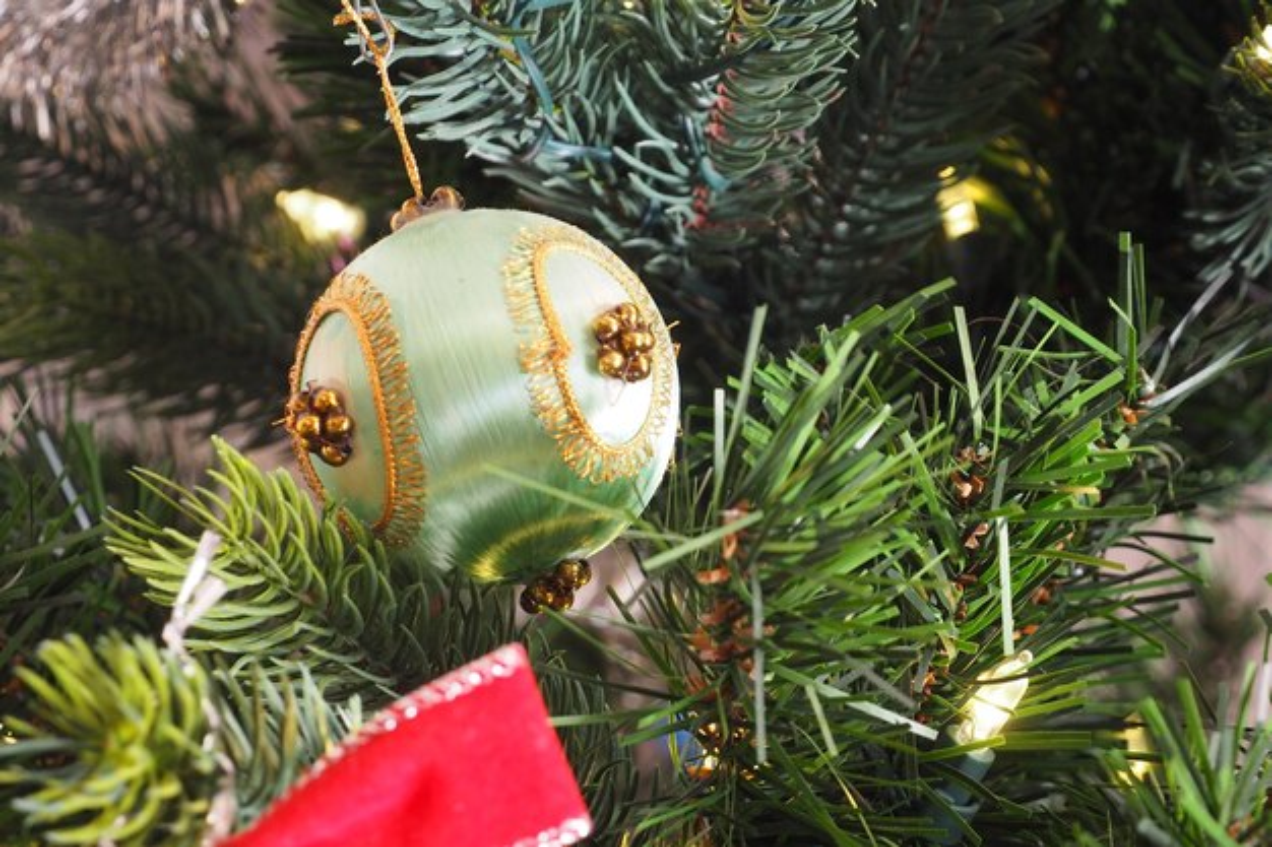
Could you estimate how far the gold braid trim at pixel <385, 399> is from the camera?
Around 35.7 centimetres.
Estimate how far from the lens the warm white light at pixel <994, 699> is.
That's 36.8 centimetres.
How far into the scene is the spot at pixel <395, 433>, counting from the camera?
Maybe 35.8 centimetres.
Give me the depth of the christmas ornament ball.
Roughly 35.5 centimetres from the viewpoint.
Depth reading at the fir branch at pixel <311, 585>?
Maybe 35.8 centimetres.
Estimate how far from the lens the spot at pixel <409, 437> is.
Roughly 35.7 centimetres.
